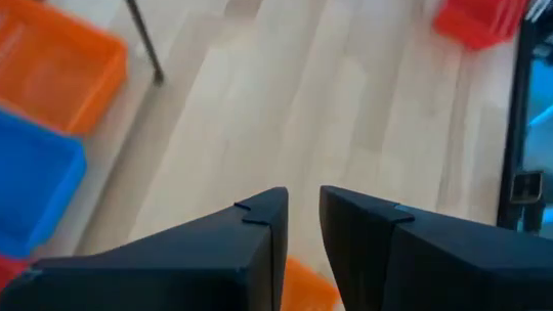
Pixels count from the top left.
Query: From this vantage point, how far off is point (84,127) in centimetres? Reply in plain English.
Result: Approximately 35.0 cm.
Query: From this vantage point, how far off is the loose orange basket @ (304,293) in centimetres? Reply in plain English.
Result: Approximately 41.1 cm.
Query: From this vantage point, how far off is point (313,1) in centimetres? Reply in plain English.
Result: Approximately 53.1 cm.
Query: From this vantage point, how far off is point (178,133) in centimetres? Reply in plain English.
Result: Approximately 44.2 cm.
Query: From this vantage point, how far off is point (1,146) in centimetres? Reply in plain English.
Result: Approximately 34.3 cm.
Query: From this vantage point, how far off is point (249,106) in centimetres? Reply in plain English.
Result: Approximately 47.0 cm.
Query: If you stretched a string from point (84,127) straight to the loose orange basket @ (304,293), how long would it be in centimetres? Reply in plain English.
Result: It comes to 31.8 cm.
